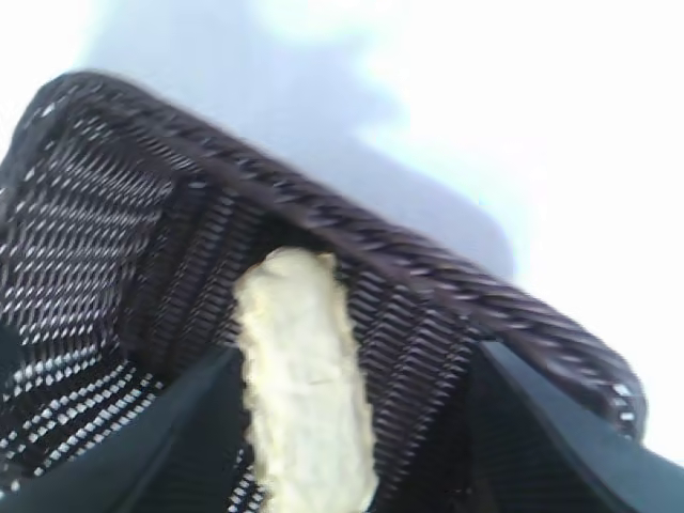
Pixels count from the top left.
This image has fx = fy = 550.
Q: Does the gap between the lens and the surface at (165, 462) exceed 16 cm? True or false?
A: false
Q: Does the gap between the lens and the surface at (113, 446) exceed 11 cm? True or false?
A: false
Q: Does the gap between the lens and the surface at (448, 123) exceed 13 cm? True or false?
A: true
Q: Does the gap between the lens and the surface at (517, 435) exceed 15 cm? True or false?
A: false
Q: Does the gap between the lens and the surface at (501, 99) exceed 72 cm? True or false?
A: false
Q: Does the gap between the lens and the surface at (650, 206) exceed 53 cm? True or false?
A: false
